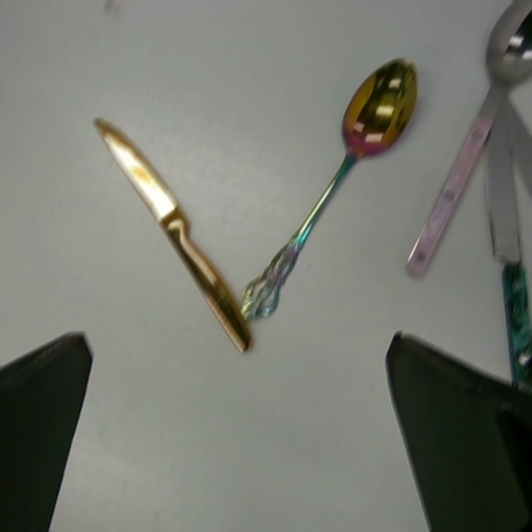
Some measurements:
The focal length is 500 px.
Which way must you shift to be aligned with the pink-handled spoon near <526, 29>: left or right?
Right.
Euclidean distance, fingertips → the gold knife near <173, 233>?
0.231 metres.
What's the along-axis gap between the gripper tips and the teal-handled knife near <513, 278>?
0.129 metres.
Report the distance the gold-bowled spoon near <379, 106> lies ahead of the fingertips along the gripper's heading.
0.223 metres.
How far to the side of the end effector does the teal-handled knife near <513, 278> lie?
0.179 metres to the right.
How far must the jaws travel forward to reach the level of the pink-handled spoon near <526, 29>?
0.255 metres.
